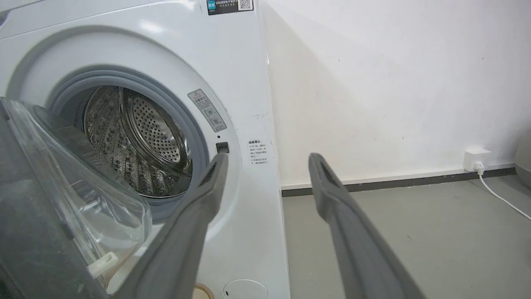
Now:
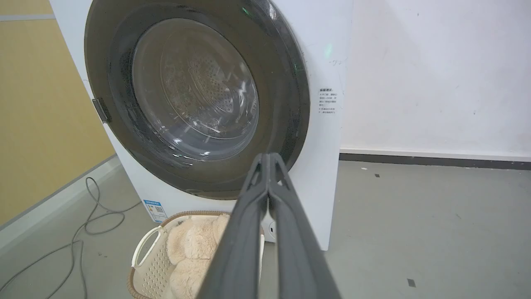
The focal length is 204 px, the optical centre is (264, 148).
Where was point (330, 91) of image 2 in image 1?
[259, 143]
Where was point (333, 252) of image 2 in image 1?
out of view
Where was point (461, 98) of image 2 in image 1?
[389, 127]
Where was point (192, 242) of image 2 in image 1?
out of view
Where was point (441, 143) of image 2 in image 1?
[382, 168]
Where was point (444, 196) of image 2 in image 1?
[393, 219]
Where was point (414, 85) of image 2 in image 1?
[349, 120]
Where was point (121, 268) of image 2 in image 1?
out of view
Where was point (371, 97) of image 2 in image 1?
[314, 133]
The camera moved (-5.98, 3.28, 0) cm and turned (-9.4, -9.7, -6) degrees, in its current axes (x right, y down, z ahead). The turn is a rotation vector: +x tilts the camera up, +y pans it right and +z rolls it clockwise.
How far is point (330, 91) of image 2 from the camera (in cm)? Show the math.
Same point in image 1: (259, 143)
Lens distortion: small
Corrected for the turn = (259, 143) rotated by (9.4, 9.7, 6) degrees = (296, 110)
Parallax in x = 296 − 330 = -34 px
Pixels from centre = 296 − 264 = 32 px
Depth = (focal length × move right − pixels from centre × move ahead) / parallax = (204 × (-5.98) − 32 × 0) / (-34) = (-1219.92 − 0) / (-34) = -1219.92 / (-34) = 35.9 cm
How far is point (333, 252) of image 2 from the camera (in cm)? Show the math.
Same point in image 1: out of view, so can't triangulate
Depth ≈ 62.4 cm
